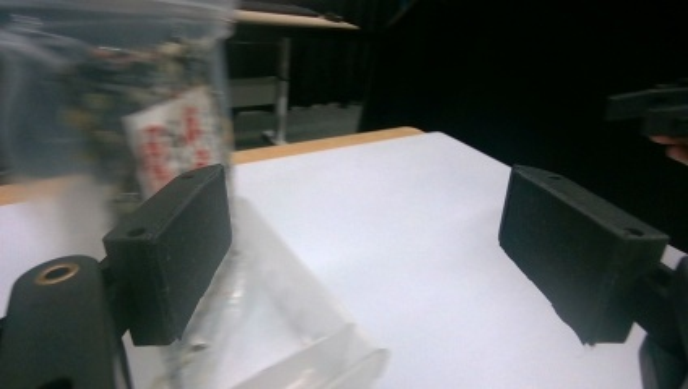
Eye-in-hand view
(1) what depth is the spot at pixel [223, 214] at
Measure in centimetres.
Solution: around 9.5 centimetres
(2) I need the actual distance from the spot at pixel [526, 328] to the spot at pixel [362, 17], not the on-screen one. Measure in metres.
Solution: around 2.474 metres
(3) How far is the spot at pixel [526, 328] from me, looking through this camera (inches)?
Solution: around 13.0 inches
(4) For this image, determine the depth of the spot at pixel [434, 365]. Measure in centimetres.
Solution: around 28.1 centimetres
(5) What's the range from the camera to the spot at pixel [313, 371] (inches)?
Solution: around 9.4 inches
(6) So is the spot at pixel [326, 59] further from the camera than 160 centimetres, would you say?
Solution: yes
